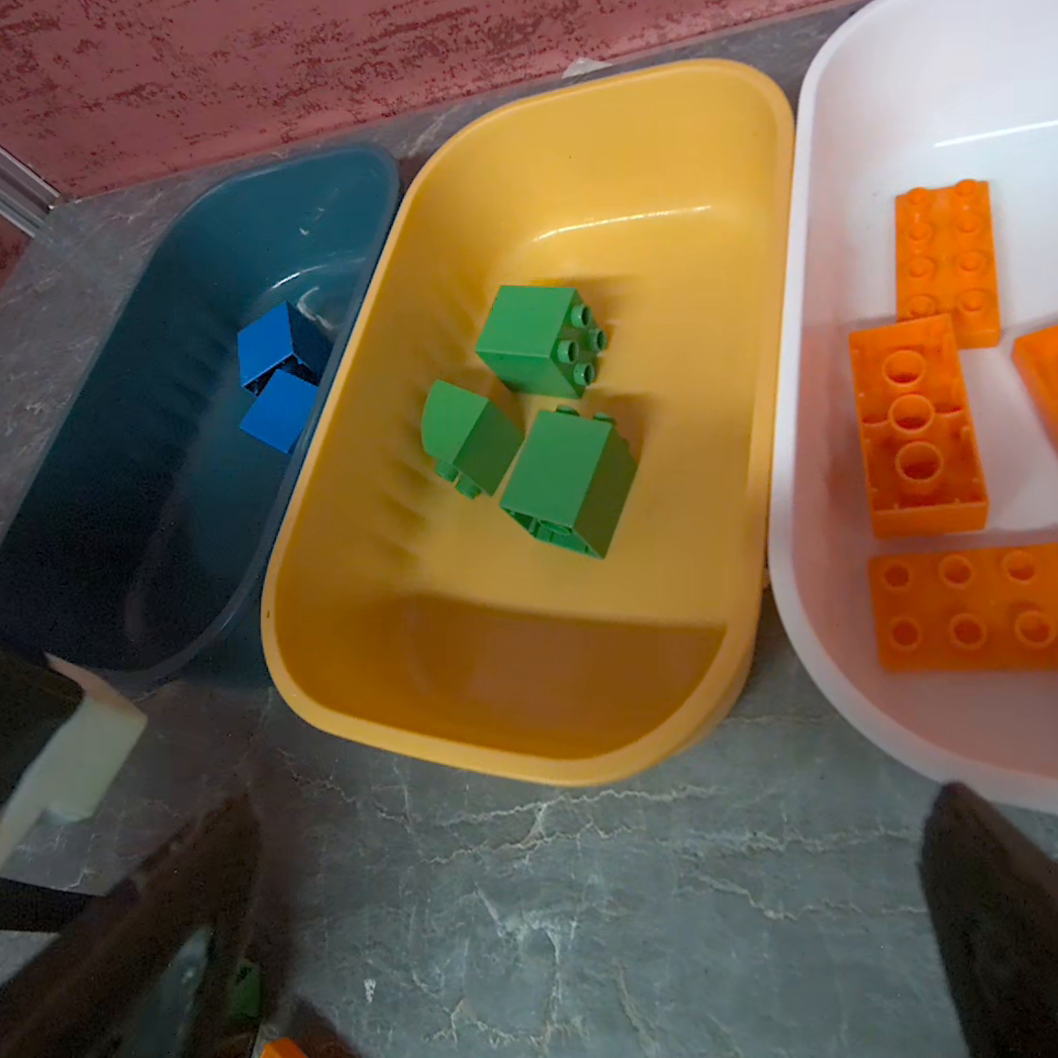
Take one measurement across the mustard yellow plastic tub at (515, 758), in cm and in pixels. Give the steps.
Actual size ≈ 24.5 cm
Edges: (481, 773), (606, 80)
Apparent size = √((606 - 481)² + (773 - 80)²) = 704 px
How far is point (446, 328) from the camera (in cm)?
30.9
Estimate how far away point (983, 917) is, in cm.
8.1
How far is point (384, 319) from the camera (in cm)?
27.7
